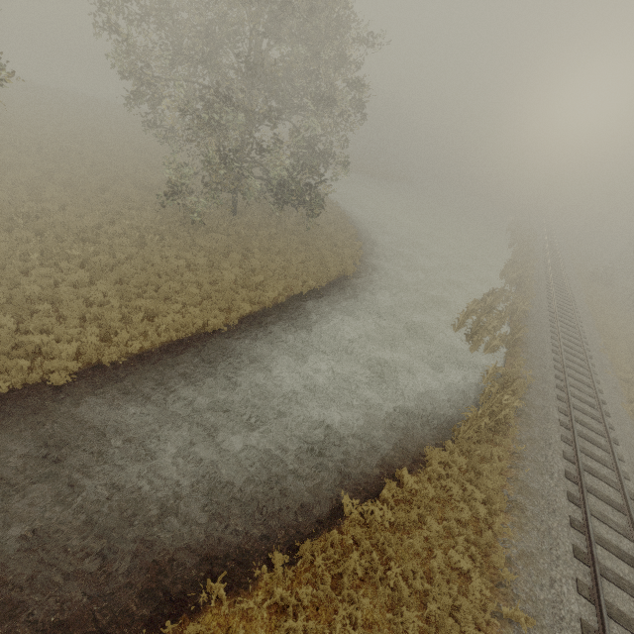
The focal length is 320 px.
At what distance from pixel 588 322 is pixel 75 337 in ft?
109

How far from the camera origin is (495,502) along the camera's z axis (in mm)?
10055

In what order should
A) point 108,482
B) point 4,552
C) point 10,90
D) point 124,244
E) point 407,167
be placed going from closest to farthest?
1. point 4,552
2. point 108,482
3. point 124,244
4. point 10,90
5. point 407,167

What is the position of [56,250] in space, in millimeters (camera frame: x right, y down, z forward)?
(-11305, -2907, 13781)

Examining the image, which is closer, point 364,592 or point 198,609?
point 198,609

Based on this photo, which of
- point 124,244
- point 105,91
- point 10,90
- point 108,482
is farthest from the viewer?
point 105,91

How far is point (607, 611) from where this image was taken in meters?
8.07

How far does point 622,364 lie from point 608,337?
13.6 ft

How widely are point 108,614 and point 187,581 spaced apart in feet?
4.77

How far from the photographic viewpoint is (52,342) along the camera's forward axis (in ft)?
33.8

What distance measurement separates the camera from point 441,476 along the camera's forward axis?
421 inches

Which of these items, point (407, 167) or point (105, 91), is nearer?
point (105, 91)

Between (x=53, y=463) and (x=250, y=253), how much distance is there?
1395 centimetres

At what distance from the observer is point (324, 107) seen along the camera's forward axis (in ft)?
60.5

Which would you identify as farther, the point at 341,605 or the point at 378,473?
the point at 378,473

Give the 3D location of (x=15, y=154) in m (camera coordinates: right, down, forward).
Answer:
(-19.72, -10.65, 20.72)

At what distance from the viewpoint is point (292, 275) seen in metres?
18.5

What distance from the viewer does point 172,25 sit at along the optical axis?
17766mm

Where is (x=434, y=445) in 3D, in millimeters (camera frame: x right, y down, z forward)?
(4374, 4780, 11812)

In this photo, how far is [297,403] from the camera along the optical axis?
11727 millimetres
